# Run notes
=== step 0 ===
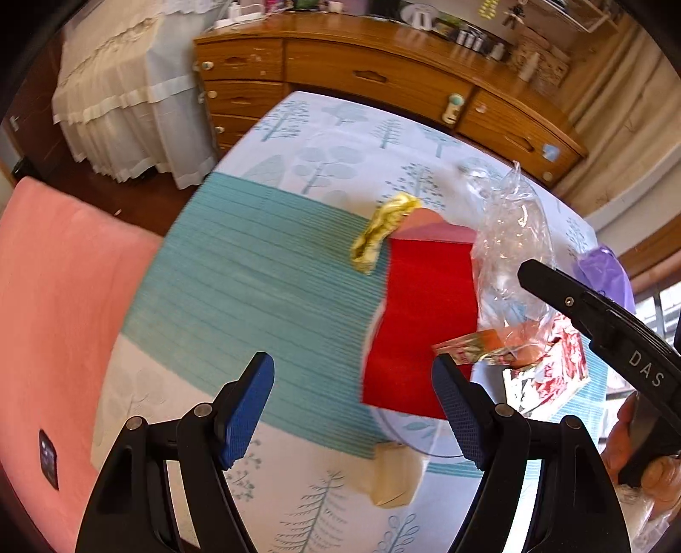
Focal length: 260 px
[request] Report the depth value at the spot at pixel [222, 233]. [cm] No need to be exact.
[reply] 26 cm
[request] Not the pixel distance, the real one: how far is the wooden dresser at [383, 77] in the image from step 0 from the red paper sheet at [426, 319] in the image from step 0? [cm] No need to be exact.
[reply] 61 cm
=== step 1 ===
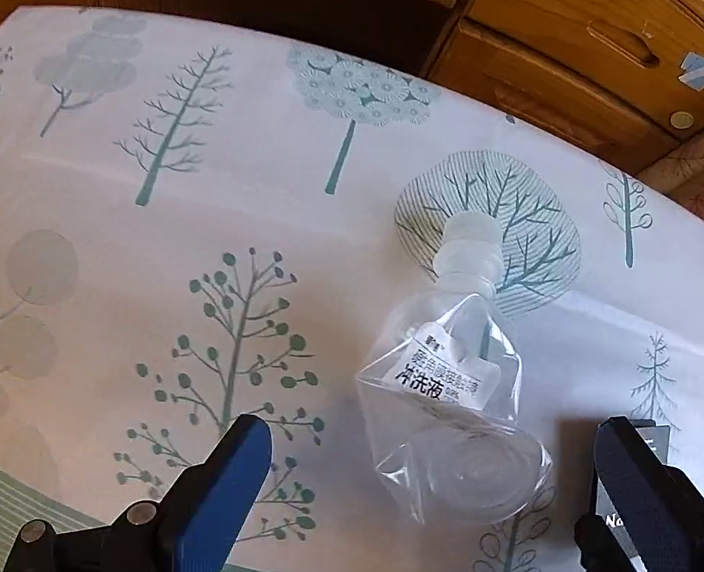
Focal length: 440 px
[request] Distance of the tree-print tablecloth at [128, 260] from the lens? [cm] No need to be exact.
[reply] 17 cm
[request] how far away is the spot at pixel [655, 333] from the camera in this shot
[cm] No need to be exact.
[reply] 20 cm
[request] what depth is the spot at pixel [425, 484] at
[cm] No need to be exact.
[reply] 12 cm
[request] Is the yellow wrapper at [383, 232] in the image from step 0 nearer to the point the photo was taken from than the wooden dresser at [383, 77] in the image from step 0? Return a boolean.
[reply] true
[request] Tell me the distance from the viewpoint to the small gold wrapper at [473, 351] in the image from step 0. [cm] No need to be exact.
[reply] 19 cm
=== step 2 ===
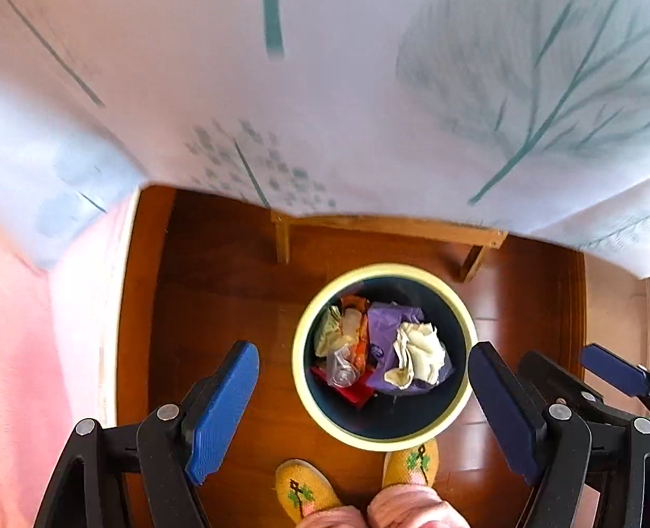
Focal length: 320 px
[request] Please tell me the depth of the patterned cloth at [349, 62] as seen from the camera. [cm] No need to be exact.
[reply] 7 cm
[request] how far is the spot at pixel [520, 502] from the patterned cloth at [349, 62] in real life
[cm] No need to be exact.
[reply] 95 cm
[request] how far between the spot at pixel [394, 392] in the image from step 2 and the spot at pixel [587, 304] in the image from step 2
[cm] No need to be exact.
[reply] 57 cm
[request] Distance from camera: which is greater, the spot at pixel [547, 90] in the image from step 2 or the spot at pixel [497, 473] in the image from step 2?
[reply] the spot at pixel [497, 473] in the image from step 2
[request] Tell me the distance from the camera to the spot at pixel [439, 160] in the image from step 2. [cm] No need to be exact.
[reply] 12 cm
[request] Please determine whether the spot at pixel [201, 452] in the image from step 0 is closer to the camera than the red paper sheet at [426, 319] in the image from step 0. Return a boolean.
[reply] true
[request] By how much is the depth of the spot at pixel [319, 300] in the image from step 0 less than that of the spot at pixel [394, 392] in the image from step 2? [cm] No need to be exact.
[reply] 19 cm
